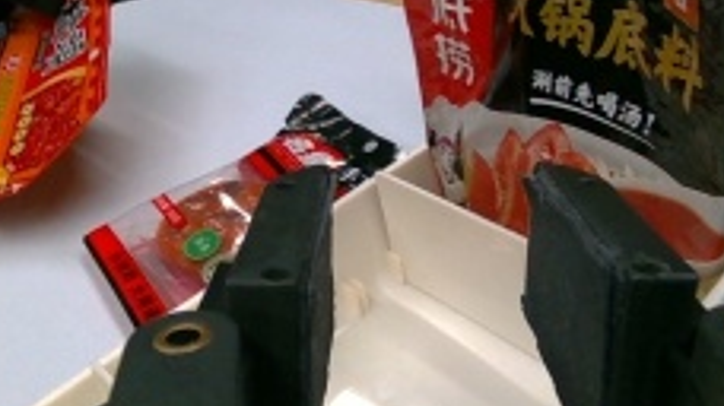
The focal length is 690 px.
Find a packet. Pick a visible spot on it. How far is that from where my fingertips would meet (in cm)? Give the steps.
Where the fingertips would meet: at (428, 212), depth ~ 11.2 cm
Packet: at (163, 245), depth ~ 32.2 cm
Forward = object depth - fingertip depth = 32.2 - 11.2 = 21.0 cm
Right of the fingertips ~ -10.7 cm
Down from the fingertips ~ 2.8 cm
Distance = sqrt(forward**2 + right**2 + down**2) = sqrt(21.0**2 + (-10.7)**2 + 2.8**2) = 23.7 cm
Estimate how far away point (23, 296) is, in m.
0.328
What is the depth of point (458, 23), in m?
0.236
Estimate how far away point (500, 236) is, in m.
0.230
